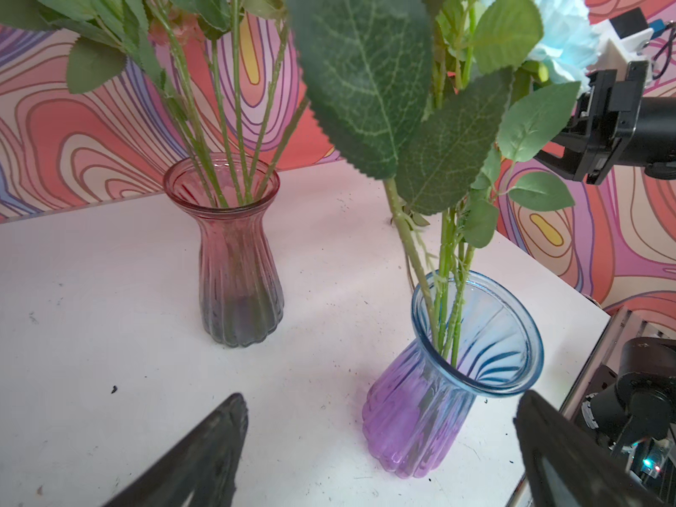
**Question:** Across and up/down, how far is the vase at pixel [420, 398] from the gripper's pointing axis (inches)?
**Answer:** 1.5 inches to the right; 5.1 inches down

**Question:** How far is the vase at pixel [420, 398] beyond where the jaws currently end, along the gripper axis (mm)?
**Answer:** 103 millimeters

